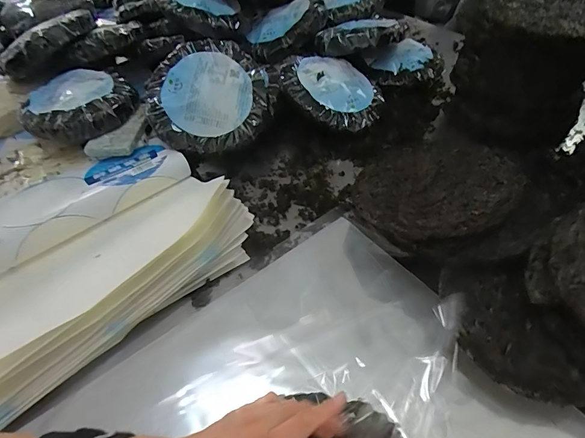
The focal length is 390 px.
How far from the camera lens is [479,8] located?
64.1 cm

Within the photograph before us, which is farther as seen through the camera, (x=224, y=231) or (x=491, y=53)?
(x=491, y=53)

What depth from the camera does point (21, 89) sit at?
73.4 cm

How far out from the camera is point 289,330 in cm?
47.3

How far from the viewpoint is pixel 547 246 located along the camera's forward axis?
1.342 feet

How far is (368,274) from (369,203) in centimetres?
9.3

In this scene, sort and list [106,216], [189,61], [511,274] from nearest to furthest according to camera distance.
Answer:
[511,274] < [106,216] < [189,61]

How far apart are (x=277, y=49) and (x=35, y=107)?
0.453 metres

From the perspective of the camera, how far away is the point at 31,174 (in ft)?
2.167

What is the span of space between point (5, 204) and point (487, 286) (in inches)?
26.98

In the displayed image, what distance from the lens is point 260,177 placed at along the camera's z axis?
2.197 feet

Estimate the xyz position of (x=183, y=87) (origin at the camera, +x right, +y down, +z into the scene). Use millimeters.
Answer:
(-181, -219, 646)

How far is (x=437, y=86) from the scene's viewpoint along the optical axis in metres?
0.796

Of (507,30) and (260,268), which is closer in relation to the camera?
(260,268)

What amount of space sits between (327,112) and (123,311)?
1.496 feet

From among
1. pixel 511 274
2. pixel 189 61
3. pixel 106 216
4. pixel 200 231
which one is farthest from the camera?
pixel 189 61

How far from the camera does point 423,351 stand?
43.0cm

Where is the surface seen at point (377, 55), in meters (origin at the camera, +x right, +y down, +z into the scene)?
(0.177, -0.340, 0.807)

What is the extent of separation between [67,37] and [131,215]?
1.205 feet

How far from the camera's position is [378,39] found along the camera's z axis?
0.730 m

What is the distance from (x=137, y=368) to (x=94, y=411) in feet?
0.195

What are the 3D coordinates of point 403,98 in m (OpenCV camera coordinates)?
(0.221, -0.240, 0.771)

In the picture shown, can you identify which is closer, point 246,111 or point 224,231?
point 224,231
